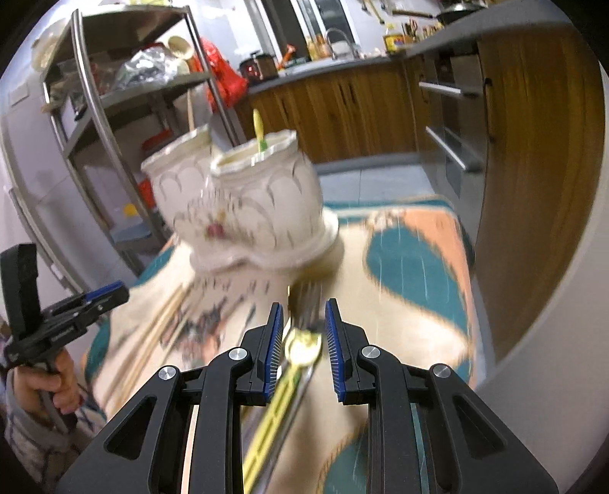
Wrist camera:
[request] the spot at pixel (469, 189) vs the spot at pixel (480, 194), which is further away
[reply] It would be the spot at pixel (469, 189).
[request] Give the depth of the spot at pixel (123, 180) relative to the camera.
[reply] Approximately 452mm.
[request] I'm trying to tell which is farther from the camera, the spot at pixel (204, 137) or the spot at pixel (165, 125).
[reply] I think the spot at pixel (165, 125).
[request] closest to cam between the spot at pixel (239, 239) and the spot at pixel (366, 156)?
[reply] I'd say the spot at pixel (239, 239).
